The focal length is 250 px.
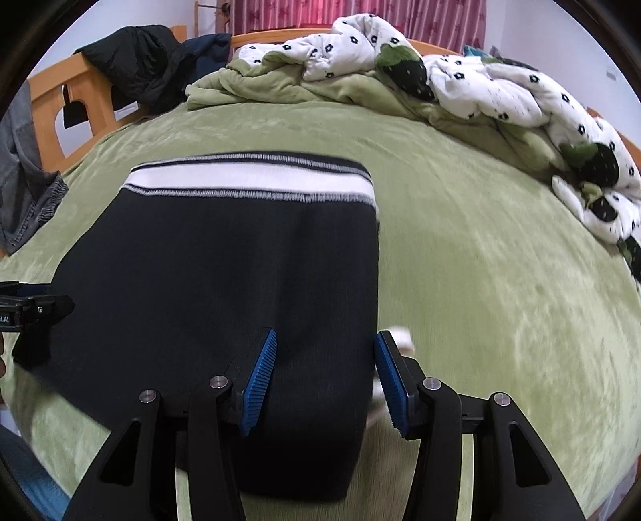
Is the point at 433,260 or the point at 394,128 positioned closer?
the point at 433,260

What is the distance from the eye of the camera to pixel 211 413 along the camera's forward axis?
0.061 meters

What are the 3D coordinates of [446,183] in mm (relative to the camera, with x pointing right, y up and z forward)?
(182, 134, 322)

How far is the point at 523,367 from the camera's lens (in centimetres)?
15.2

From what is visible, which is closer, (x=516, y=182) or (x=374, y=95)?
(x=516, y=182)

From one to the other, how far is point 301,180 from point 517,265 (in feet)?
0.841

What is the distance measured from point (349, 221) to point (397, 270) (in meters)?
0.077

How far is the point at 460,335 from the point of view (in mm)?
174

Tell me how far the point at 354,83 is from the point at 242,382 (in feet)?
2.252

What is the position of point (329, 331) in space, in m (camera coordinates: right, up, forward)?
(0.002, -0.030, 0.124)

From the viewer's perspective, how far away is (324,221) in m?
0.162

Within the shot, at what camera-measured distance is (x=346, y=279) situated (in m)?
0.140

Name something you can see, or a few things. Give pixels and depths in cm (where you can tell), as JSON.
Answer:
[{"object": "pants", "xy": [224, 273], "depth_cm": 14.8}, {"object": "wooden headboard", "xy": [48, 100]}, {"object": "rumpled white floral quilt", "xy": [501, 92]}, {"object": "bunched green blanket", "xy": [257, 84], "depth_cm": 52.8}]

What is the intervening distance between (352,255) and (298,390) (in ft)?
0.272

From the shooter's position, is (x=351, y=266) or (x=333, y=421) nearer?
(x=333, y=421)

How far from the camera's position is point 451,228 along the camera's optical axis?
258 mm

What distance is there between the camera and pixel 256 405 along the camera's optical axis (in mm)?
77

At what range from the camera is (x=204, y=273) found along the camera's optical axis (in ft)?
0.486
